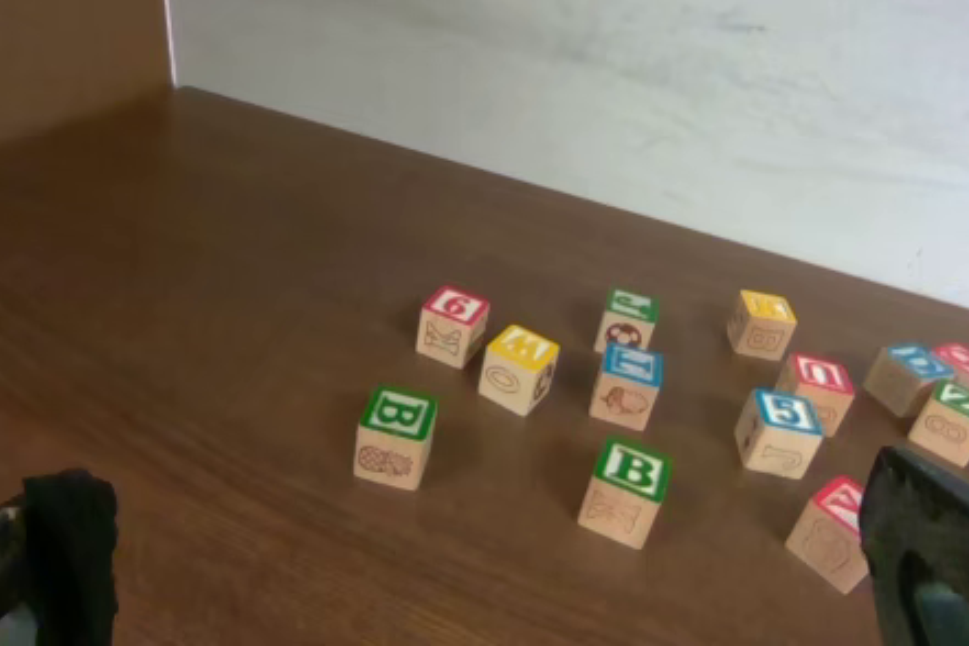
| distance from fingertips to the wooden cube near <394, 425> | 22 centimeters |
| lateral correction for the block near <625, 495> | right |
| end effector to the block near <625, 495> axial | 15 centimeters |
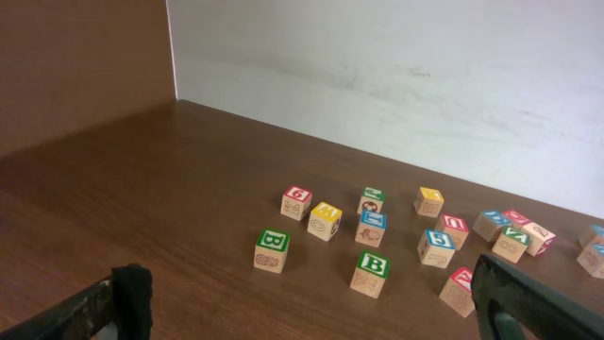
| distance from fingertips to the block near <370, 275> | 22 centimeters |
| lateral correction for the wooden cube near <271, 245> | left |
| end effector to the wooden cube near <271, 245> axial | 17 centimeters |
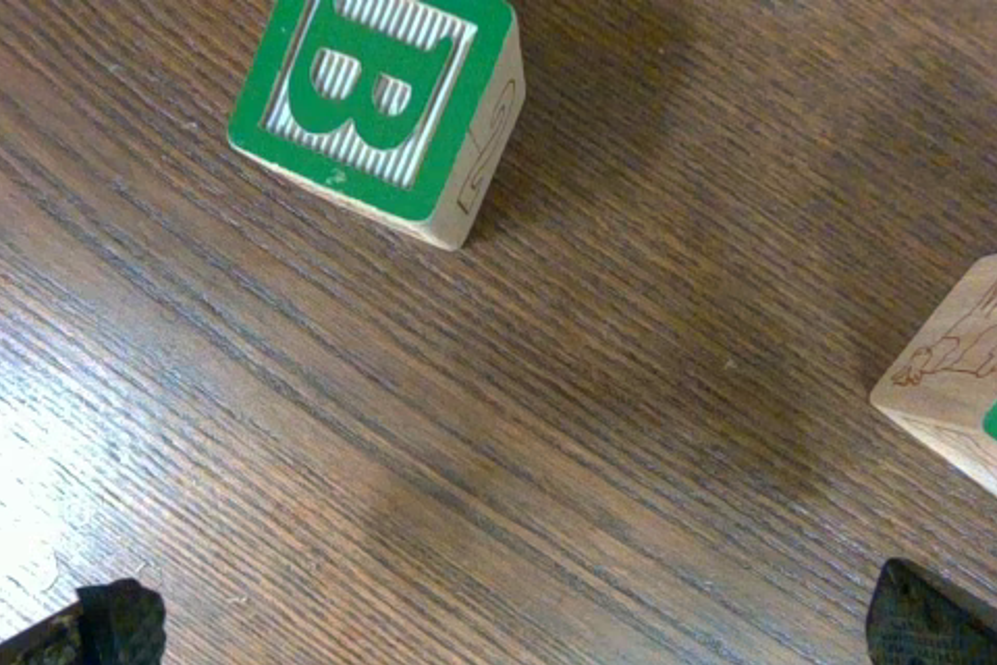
| distance from fingertips to the block near <381, 100> | 7 centimeters |
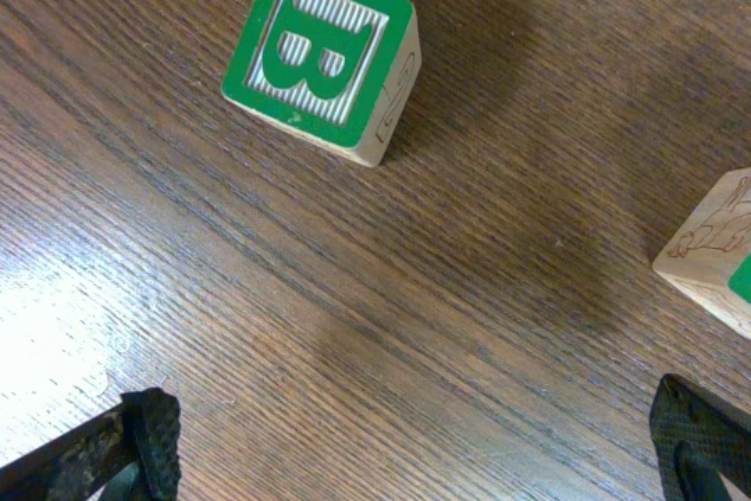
| distance from fingertips to the block near <324, 67> | 7 centimeters |
